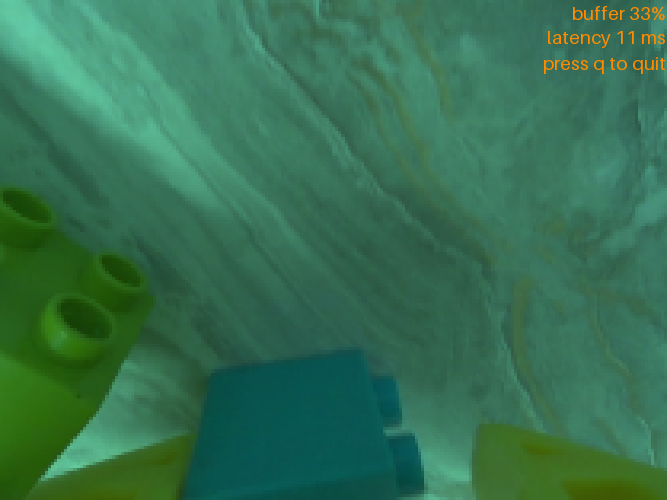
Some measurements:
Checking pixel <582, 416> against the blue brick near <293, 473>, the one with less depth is the blue brick near <293, 473>.
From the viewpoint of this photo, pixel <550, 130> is 0.087 metres away.
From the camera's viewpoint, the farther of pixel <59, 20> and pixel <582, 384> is pixel <582, 384>.
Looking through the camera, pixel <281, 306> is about 0.094 metres away.
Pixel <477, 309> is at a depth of 0.098 metres.
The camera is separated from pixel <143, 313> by 0.084 metres.
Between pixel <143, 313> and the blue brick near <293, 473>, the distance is 0.035 metres.
